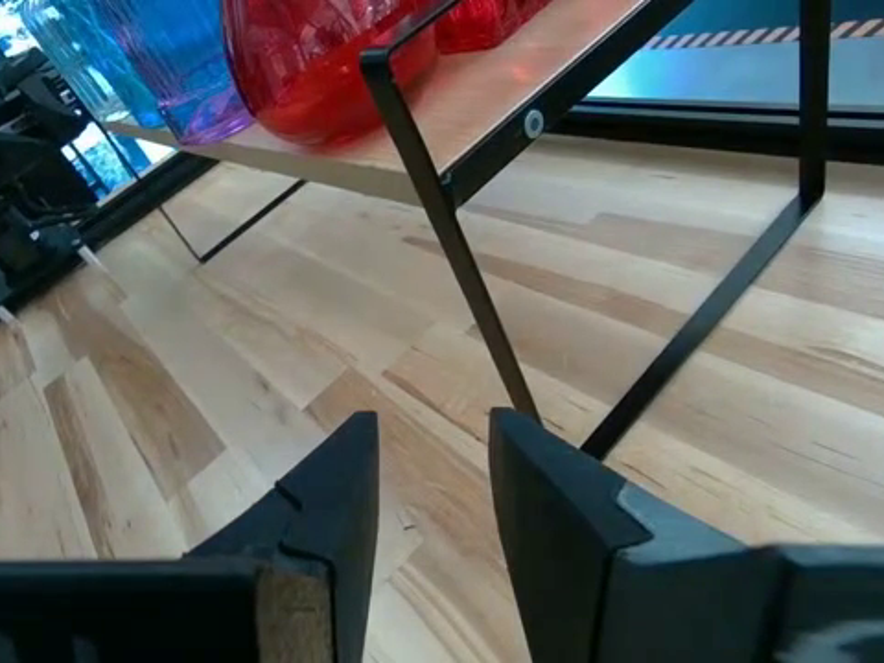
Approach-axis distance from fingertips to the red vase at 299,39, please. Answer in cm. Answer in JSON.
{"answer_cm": 10.9}

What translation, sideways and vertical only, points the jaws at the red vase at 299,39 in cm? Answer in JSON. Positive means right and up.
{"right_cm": -3.6, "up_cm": 7.7}

